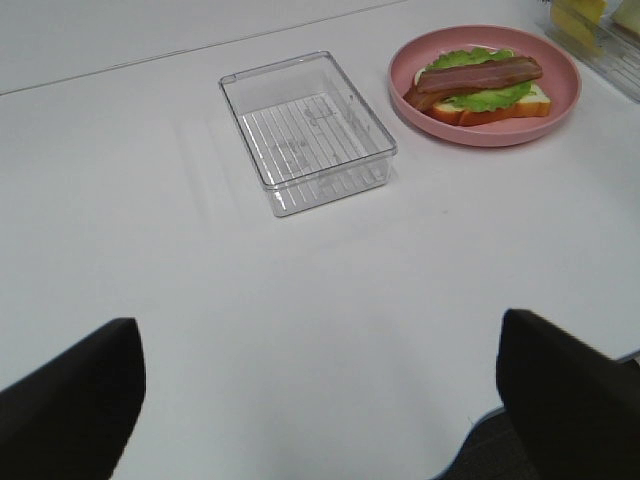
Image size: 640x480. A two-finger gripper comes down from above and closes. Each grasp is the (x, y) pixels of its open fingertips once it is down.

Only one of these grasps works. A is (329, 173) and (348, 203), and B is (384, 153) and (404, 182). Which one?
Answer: A

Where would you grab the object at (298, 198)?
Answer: [[221, 154], [266, 143]]

